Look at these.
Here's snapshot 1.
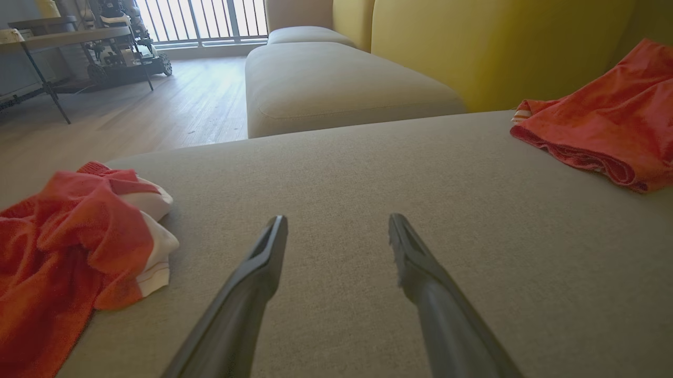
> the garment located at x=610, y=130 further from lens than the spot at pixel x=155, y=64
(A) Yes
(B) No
(B) No
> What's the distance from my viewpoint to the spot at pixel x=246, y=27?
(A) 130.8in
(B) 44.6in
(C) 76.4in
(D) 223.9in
(A) 130.8in
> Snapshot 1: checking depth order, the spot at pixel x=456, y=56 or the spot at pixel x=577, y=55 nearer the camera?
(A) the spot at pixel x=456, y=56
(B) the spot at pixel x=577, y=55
(B) the spot at pixel x=577, y=55
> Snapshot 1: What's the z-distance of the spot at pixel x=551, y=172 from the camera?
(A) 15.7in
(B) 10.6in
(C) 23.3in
(B) 10.6in
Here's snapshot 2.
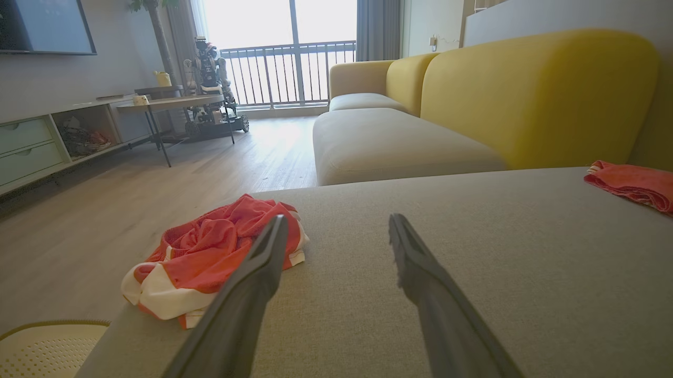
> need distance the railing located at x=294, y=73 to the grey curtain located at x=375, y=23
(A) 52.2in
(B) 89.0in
(A) 52.2in
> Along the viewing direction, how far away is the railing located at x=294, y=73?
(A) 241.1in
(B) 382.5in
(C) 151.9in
(C) 151.9in
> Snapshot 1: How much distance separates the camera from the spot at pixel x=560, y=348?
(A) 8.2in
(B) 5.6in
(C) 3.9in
(B) 5.6in
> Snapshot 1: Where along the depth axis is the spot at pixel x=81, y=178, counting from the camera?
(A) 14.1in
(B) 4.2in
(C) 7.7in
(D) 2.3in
(C) 7.7in
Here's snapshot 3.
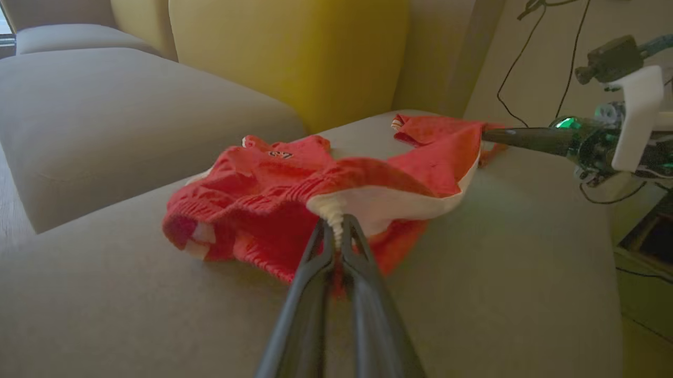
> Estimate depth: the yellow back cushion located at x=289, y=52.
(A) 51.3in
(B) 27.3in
(B) 27.3in
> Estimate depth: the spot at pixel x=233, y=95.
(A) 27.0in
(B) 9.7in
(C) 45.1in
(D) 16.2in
(A) 27.0in
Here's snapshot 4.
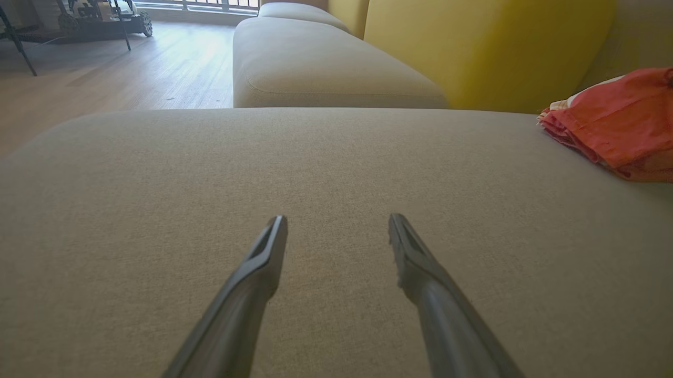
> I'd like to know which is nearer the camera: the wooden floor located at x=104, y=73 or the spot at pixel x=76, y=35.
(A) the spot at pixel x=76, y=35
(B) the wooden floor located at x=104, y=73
(B) the wooden floor located at x=104, y=73
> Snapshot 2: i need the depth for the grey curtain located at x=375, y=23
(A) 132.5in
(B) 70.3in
(A) 132.5in
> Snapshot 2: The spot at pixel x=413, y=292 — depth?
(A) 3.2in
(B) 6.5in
(A) 3.2in
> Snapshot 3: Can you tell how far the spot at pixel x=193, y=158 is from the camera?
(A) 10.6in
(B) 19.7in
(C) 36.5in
(B) 19.7in
